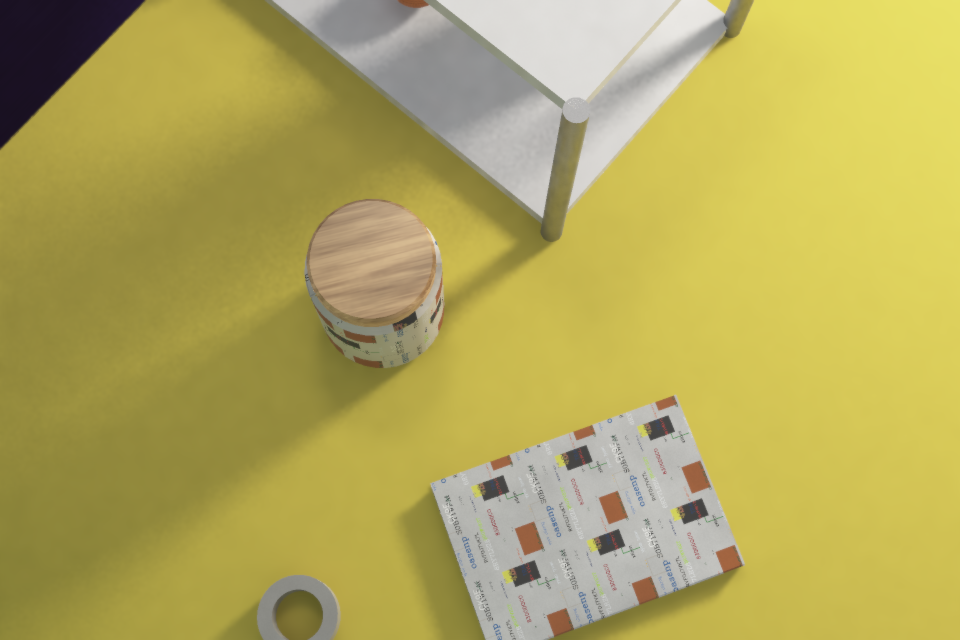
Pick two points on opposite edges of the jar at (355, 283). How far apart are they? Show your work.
True size ≈ 8.1 cm
Endpoints: (306, 283), (442, 283)
Apparent size = 442 - 306 = 136 px
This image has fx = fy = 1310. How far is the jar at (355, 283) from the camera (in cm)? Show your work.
Depth = focal length × true size / apparent size = 1310 × 8.1 / 136 = 78.0 cm
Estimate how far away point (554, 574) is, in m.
0.829
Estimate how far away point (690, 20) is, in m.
0.926
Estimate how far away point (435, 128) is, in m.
0.903
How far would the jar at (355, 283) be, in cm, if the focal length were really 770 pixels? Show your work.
Depth = focal length × true size / apparent size = 770 × 8.1 / 136 = 45.9 cm
